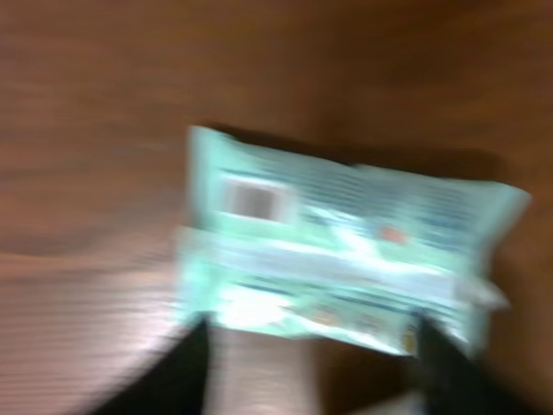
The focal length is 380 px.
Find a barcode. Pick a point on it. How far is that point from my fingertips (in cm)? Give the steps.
Where the fingertips would meet: at (306, 343), depth ≈ 9.5 cm
Barcode: at (258, 201), depth ≈ 14.8 cm
Ahead = object depth - fingertip depth = 14.8 - 9.5 = 5.3 cm
Right of the fingertips ≈ -1.9 cm
Down from the fingertips ≈ -3.7 cm
Straight-line distance = √(ahead² + right² + down²) = √(5.3² + (-1.9)² + (-3.7)²) = 6.7 cm
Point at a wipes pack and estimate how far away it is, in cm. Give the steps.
Location: (332, 247)
Opposite edges: (327, 335), (359, 165)
Size in the image = √((359 - 327)² + (335 - 165)²) = 173 px
True size ≈ 7.1 cm
Distance = focal length × true size / size in the image = 380 × 7.1 / 173 = 15.6 cm
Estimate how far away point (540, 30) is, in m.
0.158
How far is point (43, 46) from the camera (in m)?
0.153
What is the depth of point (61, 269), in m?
0.170
